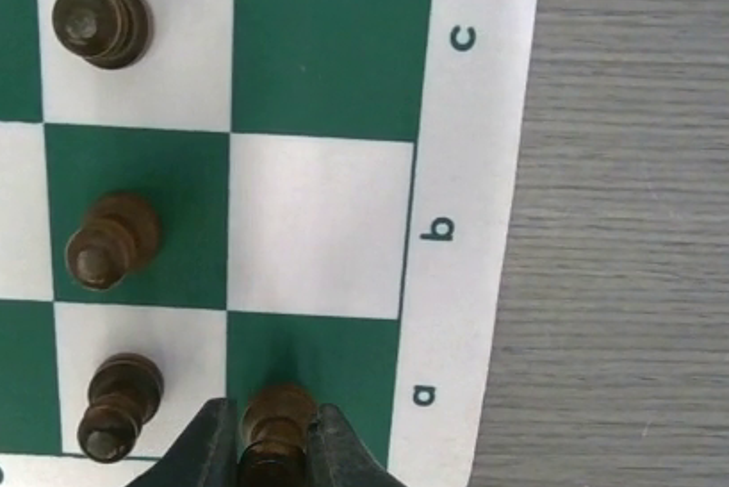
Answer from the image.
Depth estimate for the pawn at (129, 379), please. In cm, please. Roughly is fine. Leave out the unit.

16

